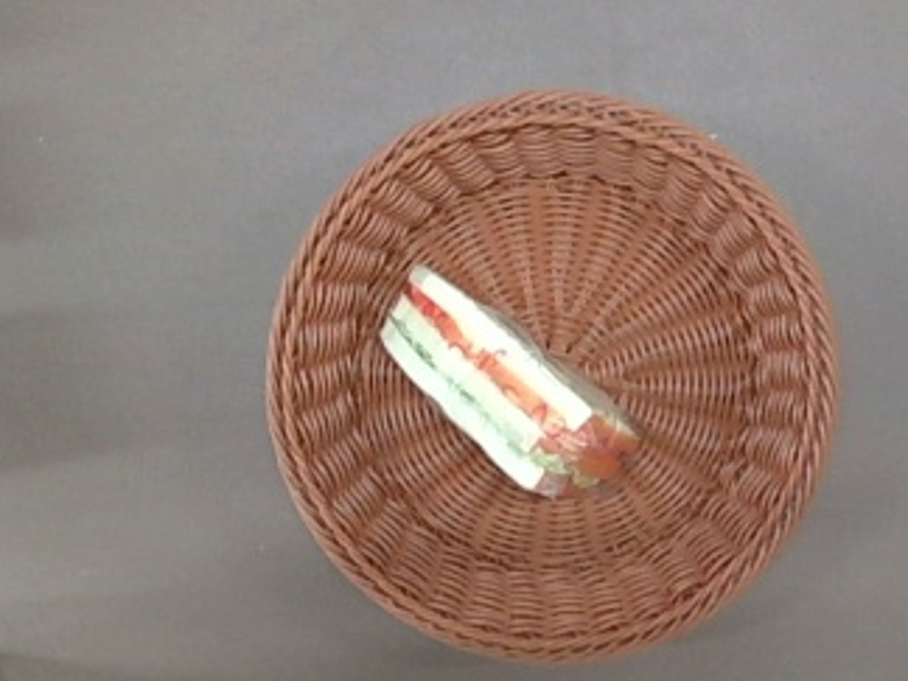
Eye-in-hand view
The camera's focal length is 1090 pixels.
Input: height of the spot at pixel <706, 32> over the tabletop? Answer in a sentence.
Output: It's 0.0 inches up.
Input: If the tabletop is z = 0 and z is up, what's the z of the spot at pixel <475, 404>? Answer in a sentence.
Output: It's 3.8 inches up.
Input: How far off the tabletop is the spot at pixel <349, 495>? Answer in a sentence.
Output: It's 1.3 inches up.
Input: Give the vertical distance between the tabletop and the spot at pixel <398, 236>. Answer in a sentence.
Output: It's 0.8 inches up.
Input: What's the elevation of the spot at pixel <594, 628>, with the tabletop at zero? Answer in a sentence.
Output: Its height is 1.7 inches.
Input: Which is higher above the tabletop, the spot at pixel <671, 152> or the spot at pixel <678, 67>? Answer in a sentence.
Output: It's the spot at pixel <671, 152>.
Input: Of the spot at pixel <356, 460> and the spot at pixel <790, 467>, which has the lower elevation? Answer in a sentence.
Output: The spot at pixel <356, 460> is lower.
